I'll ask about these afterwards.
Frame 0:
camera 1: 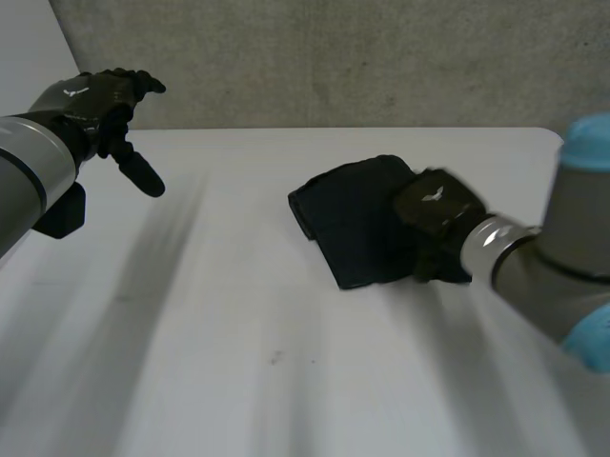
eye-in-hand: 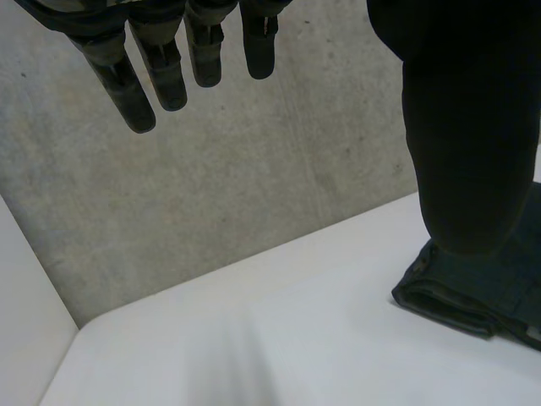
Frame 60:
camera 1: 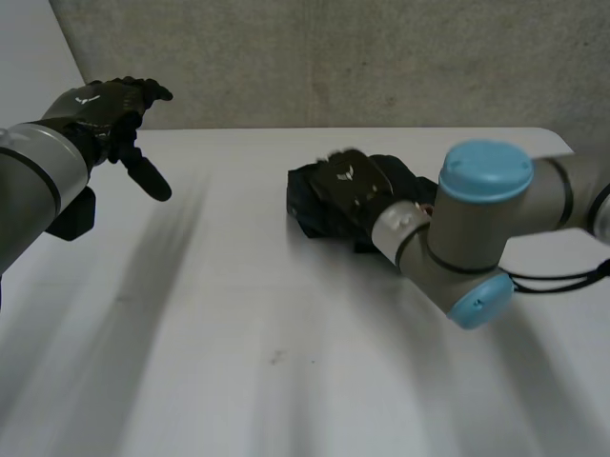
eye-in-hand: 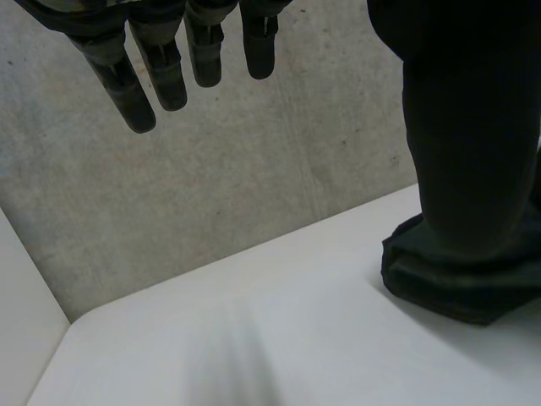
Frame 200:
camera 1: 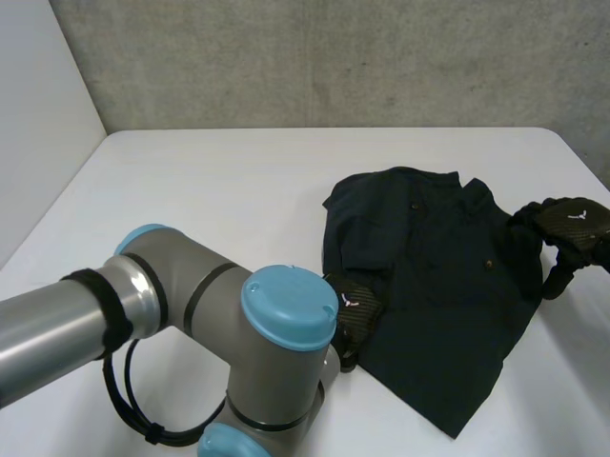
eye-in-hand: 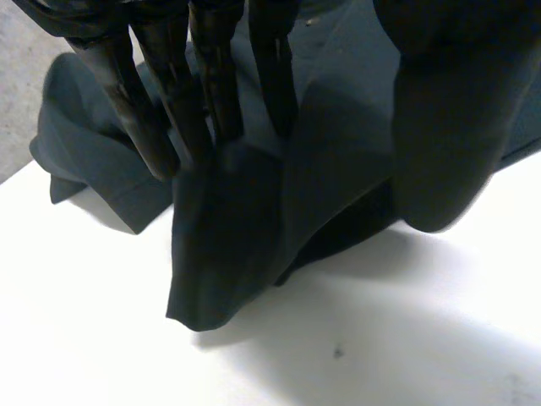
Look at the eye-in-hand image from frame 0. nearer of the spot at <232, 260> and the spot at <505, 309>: the spot at <505, 309>
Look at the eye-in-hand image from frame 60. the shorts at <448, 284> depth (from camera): 38.7cm
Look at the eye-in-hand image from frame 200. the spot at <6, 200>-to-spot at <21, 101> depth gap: 11.7cm
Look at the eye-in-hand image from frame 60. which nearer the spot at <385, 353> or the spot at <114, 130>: the spot at <385, 353>
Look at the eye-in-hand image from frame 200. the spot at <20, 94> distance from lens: 57.8cm
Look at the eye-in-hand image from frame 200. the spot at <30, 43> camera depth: 58.0cm
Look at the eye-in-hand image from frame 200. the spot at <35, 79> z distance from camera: 59.2cm
